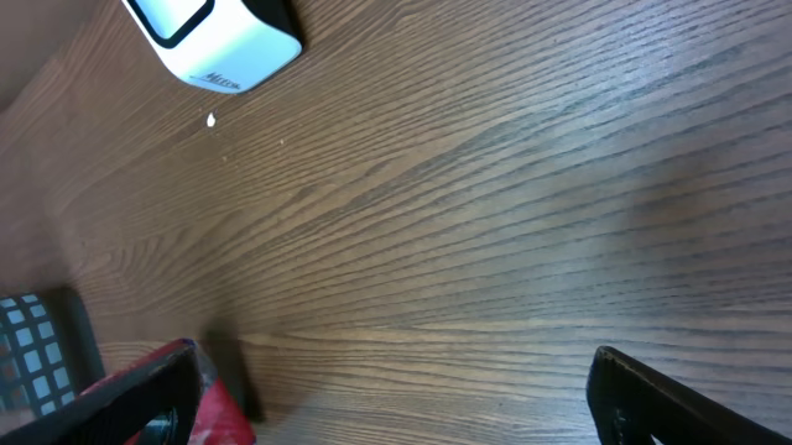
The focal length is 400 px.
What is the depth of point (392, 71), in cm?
26.3
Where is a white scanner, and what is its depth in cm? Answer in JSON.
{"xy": [224, 42], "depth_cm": 26.0}
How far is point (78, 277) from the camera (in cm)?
58.6
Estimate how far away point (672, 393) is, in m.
0.069
